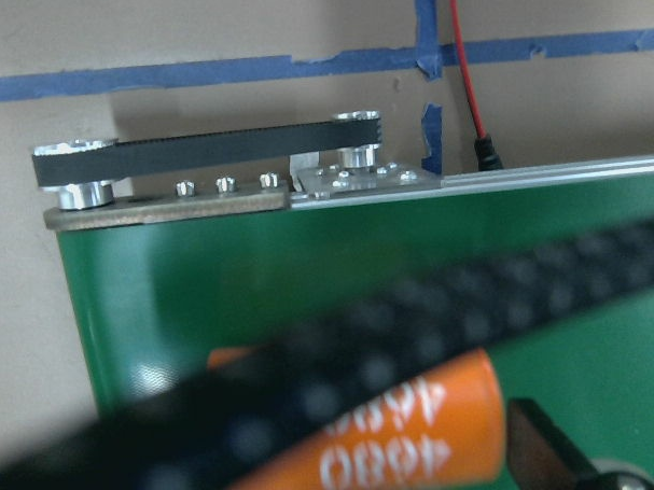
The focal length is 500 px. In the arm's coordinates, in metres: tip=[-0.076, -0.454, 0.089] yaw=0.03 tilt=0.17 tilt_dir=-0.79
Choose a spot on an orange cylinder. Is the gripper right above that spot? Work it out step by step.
Orange cylinder: pixel (432, 431)
Spot straight below the gripper: (350, 412)
Error right in the image ≈ 0.019 m
Error up in the image ≈ 0.007 m (measured parallel to the ground, though from here the point appears below the landing spot)
Image right, in the arm's axes = (cos(yaw), sin(yaw)) = (cos(0.03), sin(0.03)) = (1.000, 0.030)
Image up, in the arm's axes = (-sin(yaw), cos(yaw)) = (-0.030, 1.000)
Move = error right × image right + error up × image up = 0.019 × (1.000, 0.030) + 0.007 × (-0.030, 1.000) = (0.019, 0.008) m
Target = tip + move = (-0.076, -0.454) + (0.019, 0.008) = (-0.057, -0.446) m
Distance to move = √(0.019² + 0.008²) = 0.021 m
Lined up (within 0.02 m)? 0.021 ≥ 0.02, so no
